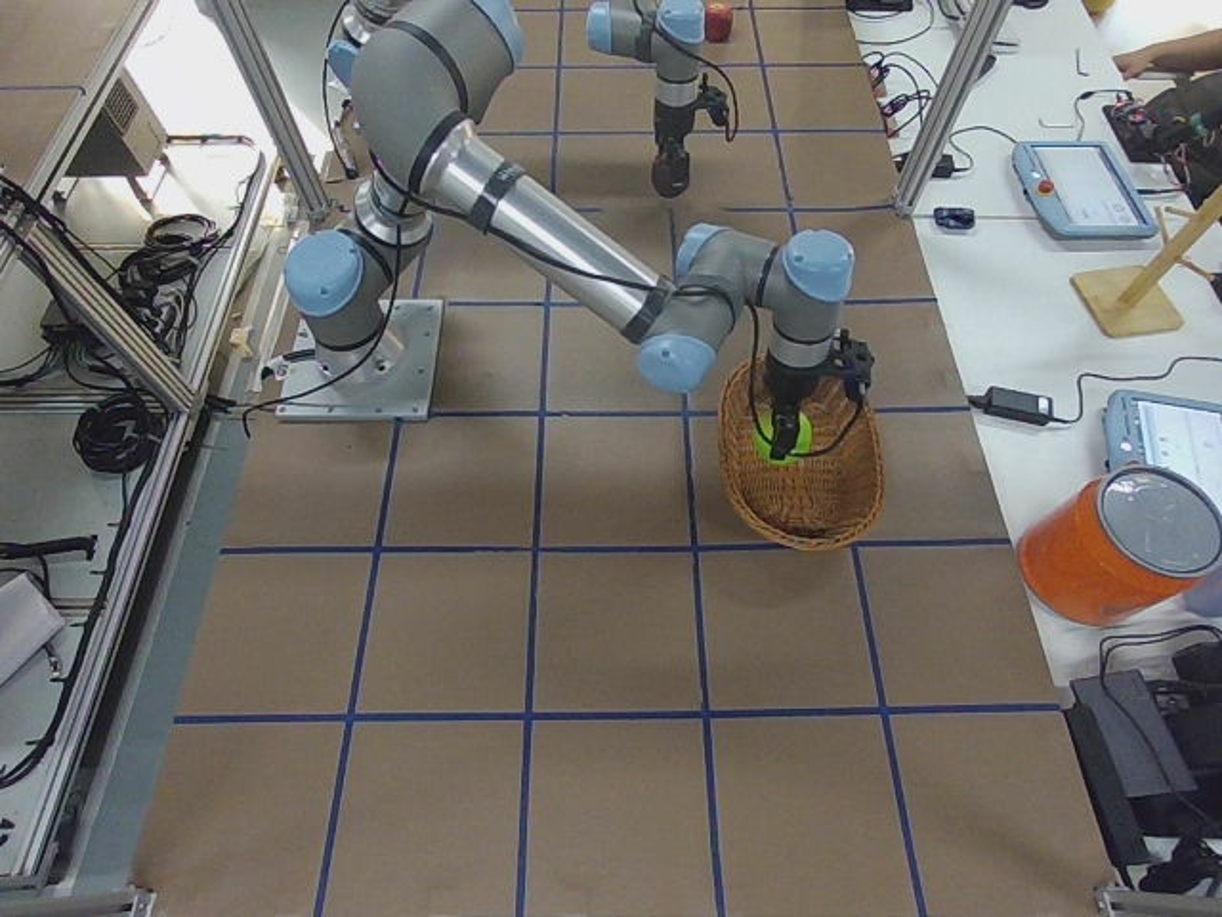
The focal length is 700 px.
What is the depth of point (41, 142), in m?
1.495
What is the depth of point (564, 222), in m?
0.724
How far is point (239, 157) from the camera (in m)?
2.495
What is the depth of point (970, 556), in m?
1.054
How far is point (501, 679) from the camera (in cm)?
97.3
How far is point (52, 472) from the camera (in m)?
1.876
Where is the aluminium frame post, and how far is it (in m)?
(980, 41), 1.098 m
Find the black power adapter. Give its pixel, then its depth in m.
(1005, 404), 1.254 m
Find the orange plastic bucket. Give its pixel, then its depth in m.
(1121, 543), 0.920 m
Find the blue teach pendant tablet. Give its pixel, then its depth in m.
(1077, 191), 1.520 m
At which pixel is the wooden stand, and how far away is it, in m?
(1125, 302), 1.371 m
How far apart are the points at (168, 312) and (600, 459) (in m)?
1.690
